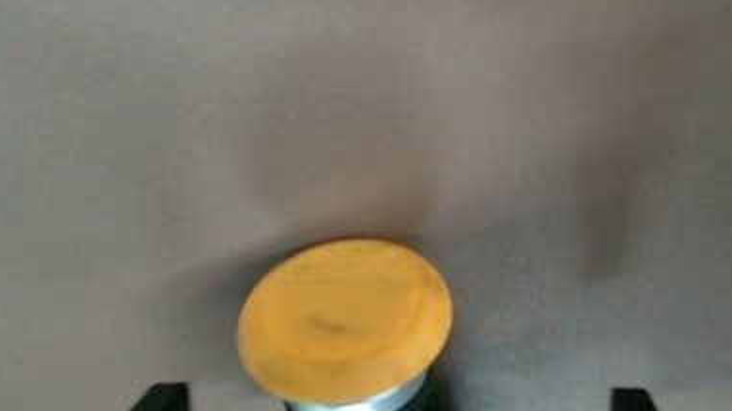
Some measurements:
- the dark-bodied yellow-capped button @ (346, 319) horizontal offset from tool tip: Left by 0.01m.
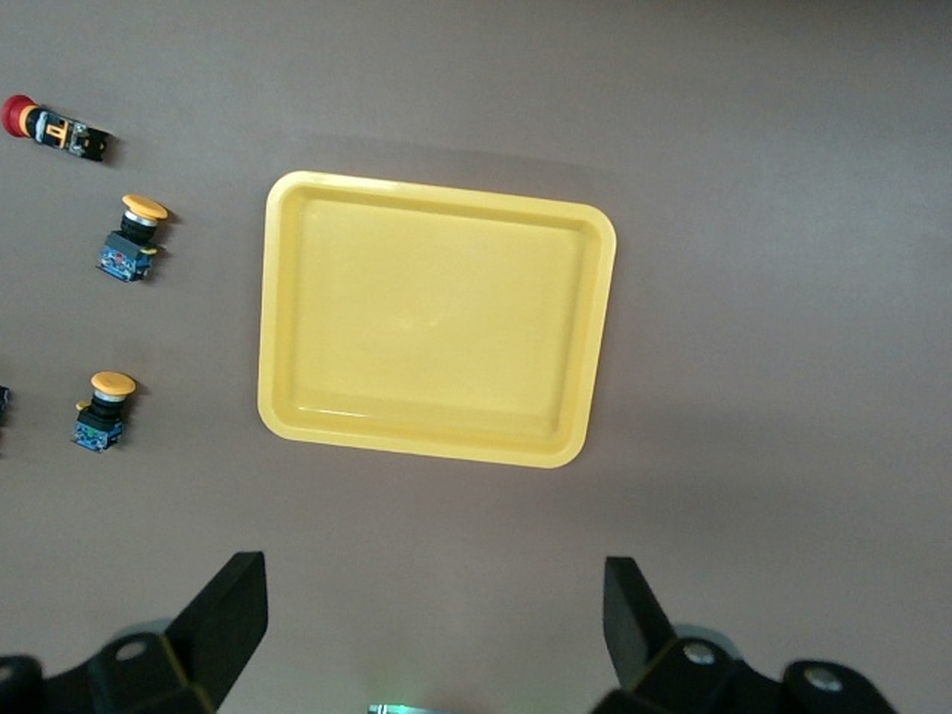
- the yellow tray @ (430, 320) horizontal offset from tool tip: Left by 0.04m.
